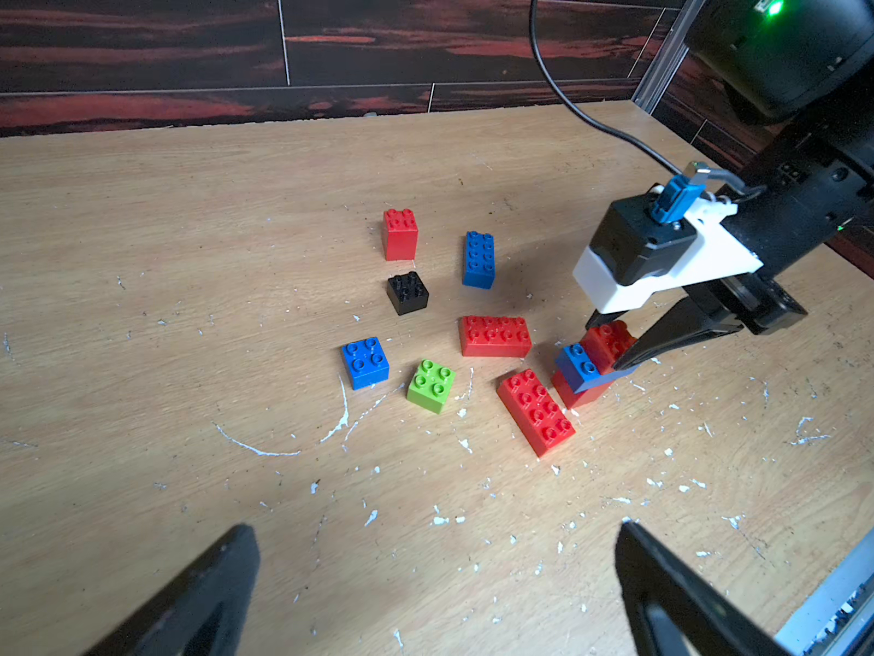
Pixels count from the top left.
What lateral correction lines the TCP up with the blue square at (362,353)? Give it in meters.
left: 0.053 m
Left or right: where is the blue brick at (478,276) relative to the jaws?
right
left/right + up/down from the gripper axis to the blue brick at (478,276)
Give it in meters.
right: 0.056 m / down: 0.041 m
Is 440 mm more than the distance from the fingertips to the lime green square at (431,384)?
yes
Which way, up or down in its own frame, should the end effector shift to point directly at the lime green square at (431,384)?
down
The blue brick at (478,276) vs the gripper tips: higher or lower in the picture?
higher
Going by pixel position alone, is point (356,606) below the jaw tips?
yes
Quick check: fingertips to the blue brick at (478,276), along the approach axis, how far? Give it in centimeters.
30.9 cm
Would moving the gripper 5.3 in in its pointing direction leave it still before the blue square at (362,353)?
yes
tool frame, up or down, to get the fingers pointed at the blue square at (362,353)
down
